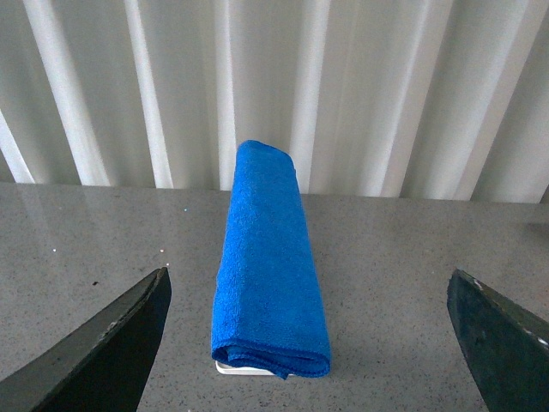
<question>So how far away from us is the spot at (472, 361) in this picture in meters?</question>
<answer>0.089 m</answer>
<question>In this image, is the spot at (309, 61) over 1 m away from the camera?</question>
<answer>no</answer>
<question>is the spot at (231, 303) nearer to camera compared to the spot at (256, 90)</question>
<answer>yes</answer>
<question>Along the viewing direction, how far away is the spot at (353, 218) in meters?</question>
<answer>0.656 m</answer>
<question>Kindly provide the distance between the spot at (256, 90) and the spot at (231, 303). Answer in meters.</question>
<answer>0.447 m</answer>
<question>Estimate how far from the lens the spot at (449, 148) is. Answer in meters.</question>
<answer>0.689 m</answer>
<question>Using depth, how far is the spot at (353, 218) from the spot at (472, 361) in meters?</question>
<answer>0.576 m</answer>
